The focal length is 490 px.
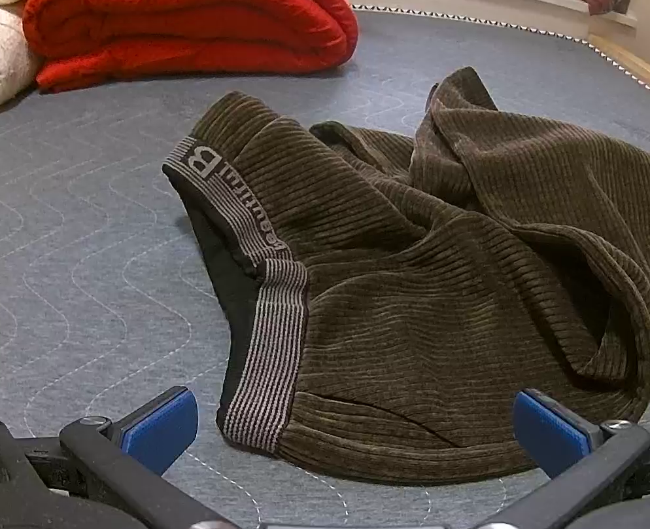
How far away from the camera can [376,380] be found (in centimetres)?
37.0

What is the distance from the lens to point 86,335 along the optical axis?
0.370 metres

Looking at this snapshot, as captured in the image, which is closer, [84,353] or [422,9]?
[84,353]

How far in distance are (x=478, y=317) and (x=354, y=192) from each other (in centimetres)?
16.8

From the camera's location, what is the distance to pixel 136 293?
41.2 centimetres

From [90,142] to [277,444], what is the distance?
0.523 meters

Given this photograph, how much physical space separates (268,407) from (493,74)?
893 millimetres

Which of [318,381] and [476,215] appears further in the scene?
[476,215]

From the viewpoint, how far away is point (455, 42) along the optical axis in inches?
43.62

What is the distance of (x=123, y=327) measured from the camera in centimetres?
38.2

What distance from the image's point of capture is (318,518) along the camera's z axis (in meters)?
0.295

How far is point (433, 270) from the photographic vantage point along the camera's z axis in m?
0.464

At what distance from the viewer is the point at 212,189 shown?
1.510 ft

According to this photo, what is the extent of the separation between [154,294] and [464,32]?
1160mm

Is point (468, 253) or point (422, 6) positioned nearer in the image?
point (468, 253)

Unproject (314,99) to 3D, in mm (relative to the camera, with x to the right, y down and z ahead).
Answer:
(-19, -268, 762)

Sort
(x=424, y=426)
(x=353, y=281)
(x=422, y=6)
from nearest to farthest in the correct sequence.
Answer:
(x=424, y=426)
(x=353, y=281)
(x=422, y=6)

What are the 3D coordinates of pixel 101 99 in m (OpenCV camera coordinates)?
(-0.391, -0.287, 0.749)

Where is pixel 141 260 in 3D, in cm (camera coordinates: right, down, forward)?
(-17.7, -0.5, 44.7)

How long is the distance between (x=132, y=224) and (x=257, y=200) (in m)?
0.140

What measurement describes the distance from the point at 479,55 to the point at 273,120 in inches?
31.02

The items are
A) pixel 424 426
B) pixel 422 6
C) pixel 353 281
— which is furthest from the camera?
pixel 422 6

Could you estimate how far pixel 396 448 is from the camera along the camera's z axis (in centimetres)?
32.9
